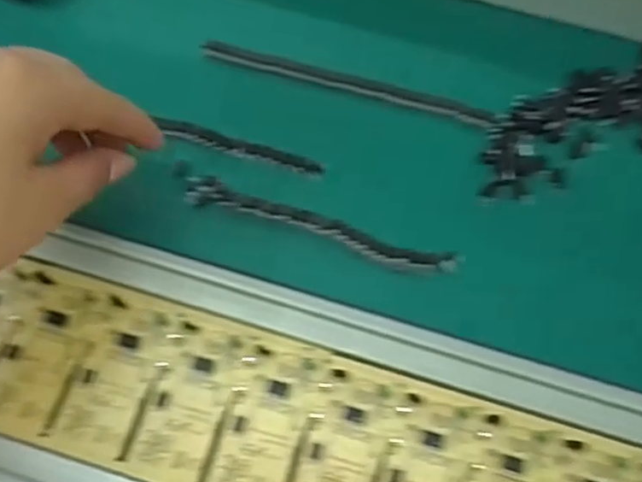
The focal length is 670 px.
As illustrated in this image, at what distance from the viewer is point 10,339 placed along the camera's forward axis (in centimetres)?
30.3

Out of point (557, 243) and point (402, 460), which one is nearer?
point (402, 460)

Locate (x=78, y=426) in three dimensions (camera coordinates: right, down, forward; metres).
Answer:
(-0.104, 0.080, 0.291)

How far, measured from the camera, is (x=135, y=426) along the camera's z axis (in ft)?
0.958

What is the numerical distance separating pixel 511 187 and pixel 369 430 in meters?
0.134

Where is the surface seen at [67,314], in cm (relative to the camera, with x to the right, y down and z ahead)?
(-11.6, 3.4, 30.8)

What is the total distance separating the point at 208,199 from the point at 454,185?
11.7 cm

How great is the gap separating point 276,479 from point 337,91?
18.6cm

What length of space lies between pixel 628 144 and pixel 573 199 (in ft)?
0.153

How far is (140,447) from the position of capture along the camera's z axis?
0.945 feet

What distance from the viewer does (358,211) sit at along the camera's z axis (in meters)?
0.328

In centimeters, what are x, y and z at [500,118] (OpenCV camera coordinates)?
(9.1, -6.2, 33.9)

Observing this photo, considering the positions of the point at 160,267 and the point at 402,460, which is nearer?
the point at 402,460

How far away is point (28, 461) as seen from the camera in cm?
27.4

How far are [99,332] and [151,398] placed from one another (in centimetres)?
3.9

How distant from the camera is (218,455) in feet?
0.943

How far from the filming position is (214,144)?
32.6 centimetres

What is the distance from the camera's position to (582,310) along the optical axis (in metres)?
0.322

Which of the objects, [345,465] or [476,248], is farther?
[476,248]

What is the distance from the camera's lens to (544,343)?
1.051 feet

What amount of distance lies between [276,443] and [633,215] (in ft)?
0.659
